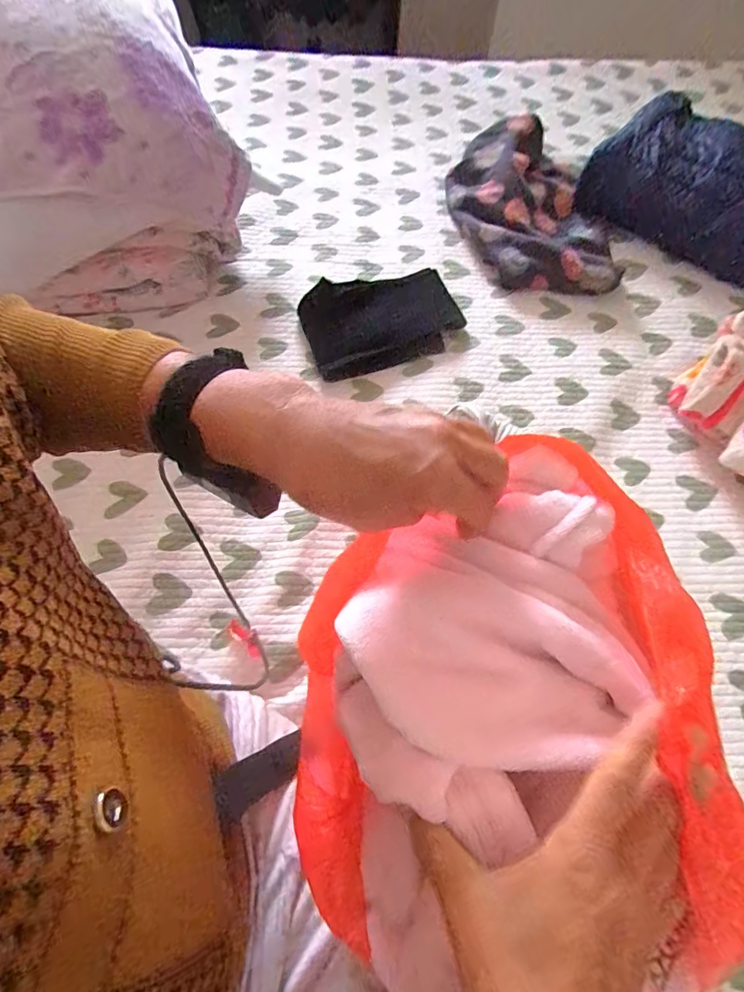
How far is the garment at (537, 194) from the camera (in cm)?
82.5
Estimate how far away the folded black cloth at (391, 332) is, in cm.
74.0
